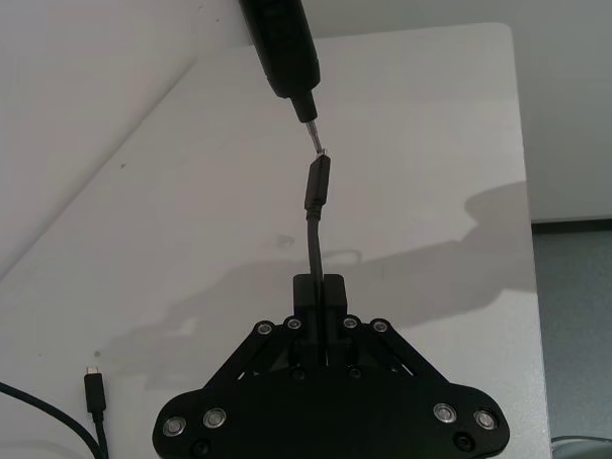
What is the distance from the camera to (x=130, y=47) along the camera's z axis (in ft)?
1.772

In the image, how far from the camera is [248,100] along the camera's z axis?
0.561m

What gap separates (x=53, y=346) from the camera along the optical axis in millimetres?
289

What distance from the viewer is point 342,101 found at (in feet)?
1.626

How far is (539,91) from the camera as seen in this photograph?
87.8cm

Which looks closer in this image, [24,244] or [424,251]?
[424,251]

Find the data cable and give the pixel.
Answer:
(315, 207)

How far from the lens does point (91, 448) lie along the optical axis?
0.757ft

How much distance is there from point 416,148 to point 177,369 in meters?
0.293

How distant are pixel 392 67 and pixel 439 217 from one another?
30.8cm

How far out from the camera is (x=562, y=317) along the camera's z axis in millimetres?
998

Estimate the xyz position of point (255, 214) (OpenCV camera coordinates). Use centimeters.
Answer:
(-4.7, -1.4, 37.3)

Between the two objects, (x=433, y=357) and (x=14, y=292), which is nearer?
(x=433, y=357)

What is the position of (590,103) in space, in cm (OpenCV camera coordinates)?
(63.8, -28.3, 88.4)

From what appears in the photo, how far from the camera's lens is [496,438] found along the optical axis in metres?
0.101

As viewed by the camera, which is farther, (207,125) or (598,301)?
(598,301)

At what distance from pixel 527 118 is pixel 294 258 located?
851mm

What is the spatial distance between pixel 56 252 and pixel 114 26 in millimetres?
318
